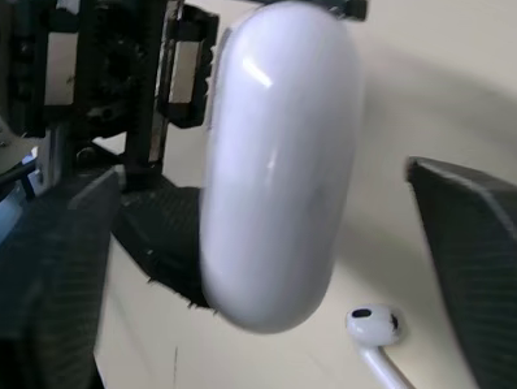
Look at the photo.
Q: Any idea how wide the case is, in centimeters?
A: 2.3
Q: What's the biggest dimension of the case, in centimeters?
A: 5.4
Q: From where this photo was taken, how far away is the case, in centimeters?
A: 7.3
